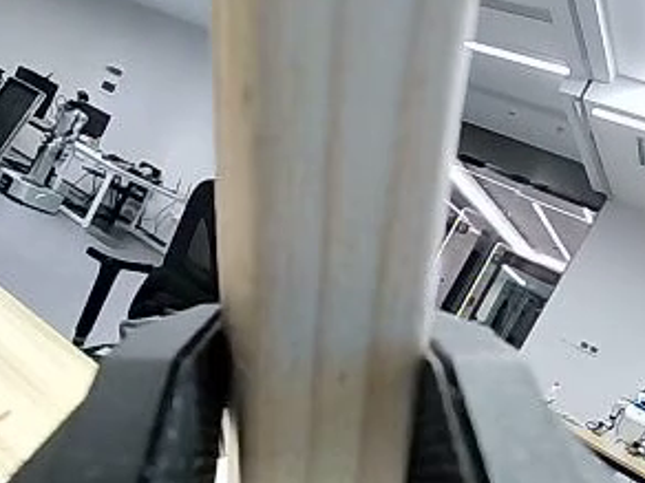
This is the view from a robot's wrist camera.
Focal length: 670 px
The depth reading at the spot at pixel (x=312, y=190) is 71 mm.
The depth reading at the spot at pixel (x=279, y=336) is 76 mm.
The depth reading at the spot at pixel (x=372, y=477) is 83 mm.
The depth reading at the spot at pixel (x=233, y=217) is 74 mm.
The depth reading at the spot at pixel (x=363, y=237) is 73 mm.
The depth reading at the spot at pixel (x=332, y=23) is 64 mm.
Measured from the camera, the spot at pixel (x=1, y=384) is 812 mm away.
